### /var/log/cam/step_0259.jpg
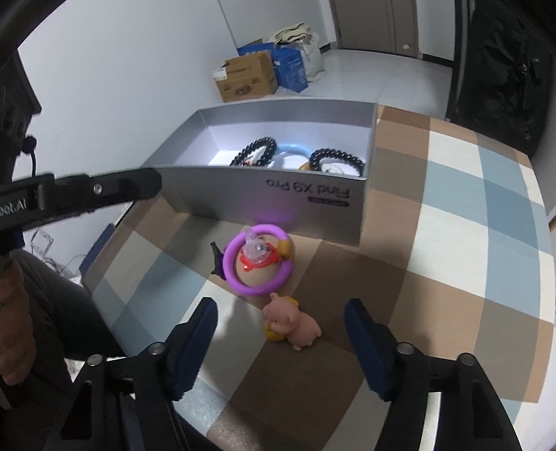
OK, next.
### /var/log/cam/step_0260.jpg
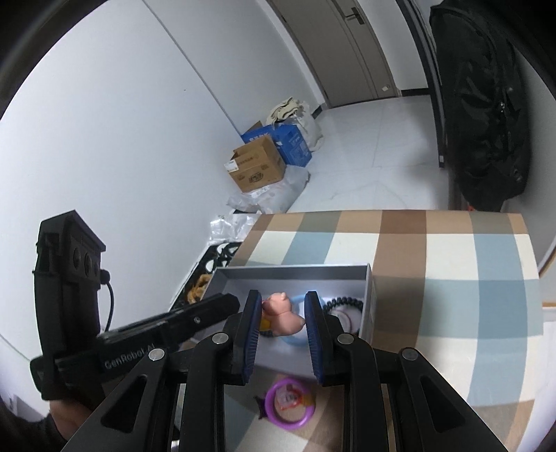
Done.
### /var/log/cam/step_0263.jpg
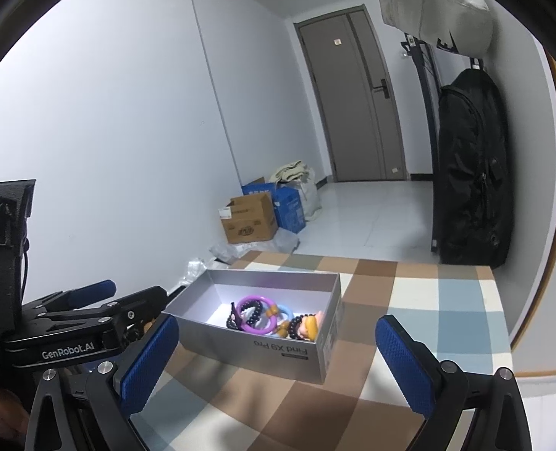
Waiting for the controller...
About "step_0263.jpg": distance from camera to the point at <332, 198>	210.8 cm.
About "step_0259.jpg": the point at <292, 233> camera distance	16.9 cm.
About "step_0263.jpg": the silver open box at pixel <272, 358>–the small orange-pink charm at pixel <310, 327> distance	5.6 cm.
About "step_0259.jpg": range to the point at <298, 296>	14.2 cm.
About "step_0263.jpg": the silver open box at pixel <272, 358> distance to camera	18.1 cm.
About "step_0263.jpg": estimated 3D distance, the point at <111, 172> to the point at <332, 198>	177.4 cm.
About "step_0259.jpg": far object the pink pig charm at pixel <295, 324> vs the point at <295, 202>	The point at <295, 202>.
